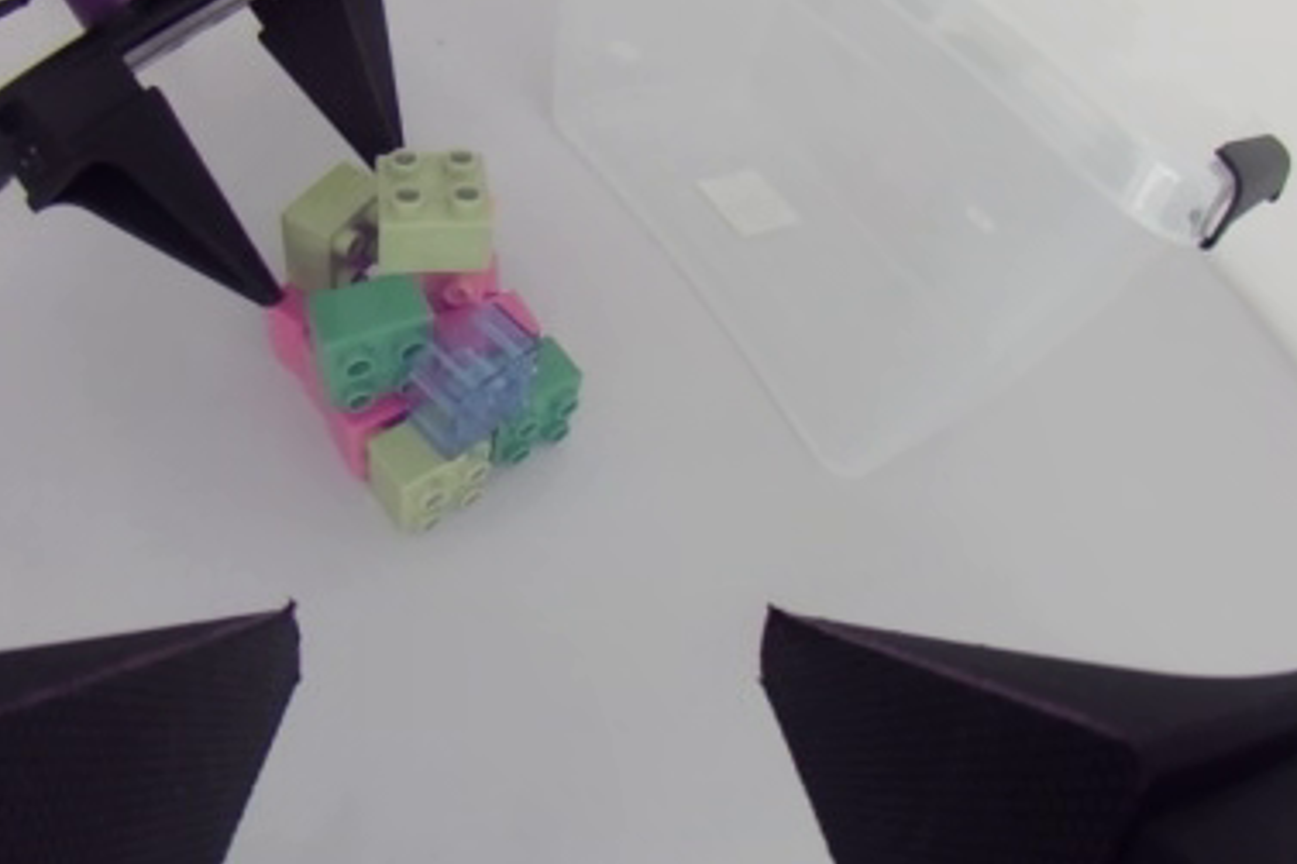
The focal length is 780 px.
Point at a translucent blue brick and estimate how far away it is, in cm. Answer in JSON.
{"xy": [469, 394], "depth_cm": 20.9}
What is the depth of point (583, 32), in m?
0.309
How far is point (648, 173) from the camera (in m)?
0.354
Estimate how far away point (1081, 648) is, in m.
0.254
